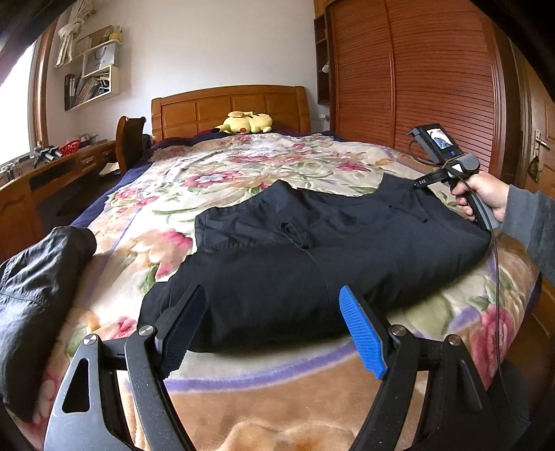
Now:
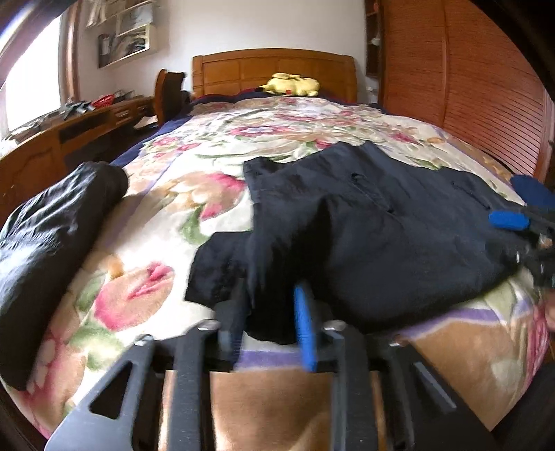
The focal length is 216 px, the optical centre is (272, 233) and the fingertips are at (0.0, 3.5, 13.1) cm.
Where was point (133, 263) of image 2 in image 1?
[106, 318]
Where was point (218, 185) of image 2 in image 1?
[170, 244]
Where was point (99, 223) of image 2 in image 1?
[75, 282]
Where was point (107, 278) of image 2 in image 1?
[87, 330]
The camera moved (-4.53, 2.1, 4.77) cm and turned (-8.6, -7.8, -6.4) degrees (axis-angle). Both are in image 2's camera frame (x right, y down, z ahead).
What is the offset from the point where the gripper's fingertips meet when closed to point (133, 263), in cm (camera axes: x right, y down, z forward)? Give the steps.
Match in image 1: (106, 318)
Lens distortion: too large to triangulate
Estimated depth ≈ 18.2 cm
Right of the camera ≈ -14.0 cm
Down from the camera ≈ 3.0 cm
Offset = (right, down, depth) - fingertips = (-14.0, 3.0, 18.2) - (0.0, 3.5, 13.1) = (-14.0, -0.5, 5.1) cm
Between the fingers? no
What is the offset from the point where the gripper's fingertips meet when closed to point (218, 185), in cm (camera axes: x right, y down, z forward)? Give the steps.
Match in image 1: (170, 244)
Lens distortion: too large to triangulate
Estimated depth ≈ 31.4 cm
Right of the camera ≈ -8.2 cm
Down from the camera ≈ -7.3 cm
Offset = (right, down, depth) - fingertips = (-8.2, -7.3, 31.4) - (0.0, 3.5, 13.1) = (-8.2, -10.8, 18.3) cm
Between the fingers? no
